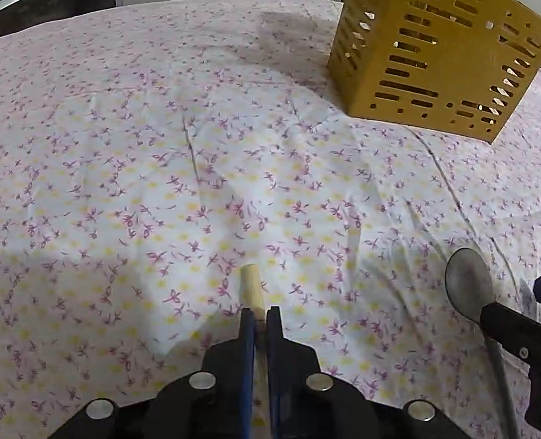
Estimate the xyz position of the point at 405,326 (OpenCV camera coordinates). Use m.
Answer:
(0.067, 0.051, 0.145)

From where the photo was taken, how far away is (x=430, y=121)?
0.232 m

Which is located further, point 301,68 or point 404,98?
point 301,68

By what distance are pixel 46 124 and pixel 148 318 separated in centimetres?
16.0

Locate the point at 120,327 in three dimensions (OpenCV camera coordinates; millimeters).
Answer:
(-65, 46, 125)

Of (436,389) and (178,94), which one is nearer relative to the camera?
(436,389)

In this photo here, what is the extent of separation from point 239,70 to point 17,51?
0.857 feet

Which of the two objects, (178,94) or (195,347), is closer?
(195,347)

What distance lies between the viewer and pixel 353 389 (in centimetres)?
7.4

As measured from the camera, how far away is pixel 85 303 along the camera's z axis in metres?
0.128

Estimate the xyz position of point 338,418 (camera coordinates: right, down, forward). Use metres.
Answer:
(0.016, 0.045, 0.064)

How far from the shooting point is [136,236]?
149 mm

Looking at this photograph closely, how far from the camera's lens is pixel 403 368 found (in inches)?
5.24

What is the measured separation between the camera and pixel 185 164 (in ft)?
0.582

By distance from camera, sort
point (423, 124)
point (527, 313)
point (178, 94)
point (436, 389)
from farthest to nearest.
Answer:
point (423, 124)
point (178, 94)
point (527, 313)
point (436, 389)

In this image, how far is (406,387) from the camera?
12.8 cm

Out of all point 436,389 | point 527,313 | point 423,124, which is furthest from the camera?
point 423,124

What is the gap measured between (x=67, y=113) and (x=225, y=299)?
0.172 metres

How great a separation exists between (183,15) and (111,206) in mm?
251

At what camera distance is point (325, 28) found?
301 mm

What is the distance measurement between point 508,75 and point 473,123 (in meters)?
0.056

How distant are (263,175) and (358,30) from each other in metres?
0.129

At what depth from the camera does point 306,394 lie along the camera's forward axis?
0.075 m
